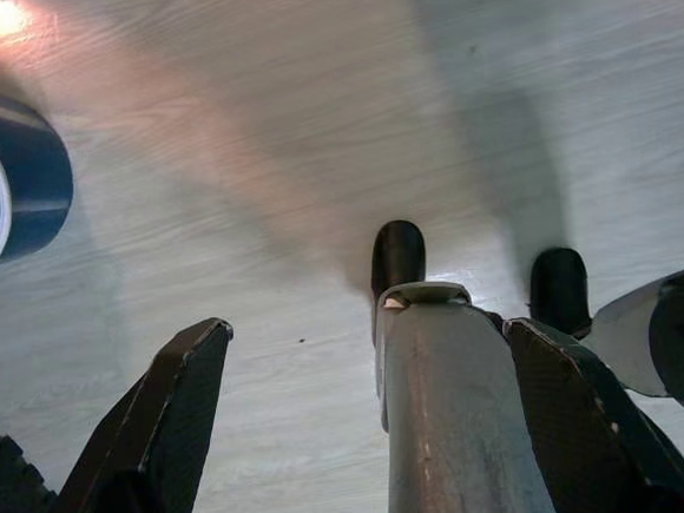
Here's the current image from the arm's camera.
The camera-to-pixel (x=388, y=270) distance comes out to 22.8 inches.
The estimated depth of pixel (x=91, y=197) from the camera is 25.1 inches.
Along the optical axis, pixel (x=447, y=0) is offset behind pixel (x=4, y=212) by 3.0 inches.
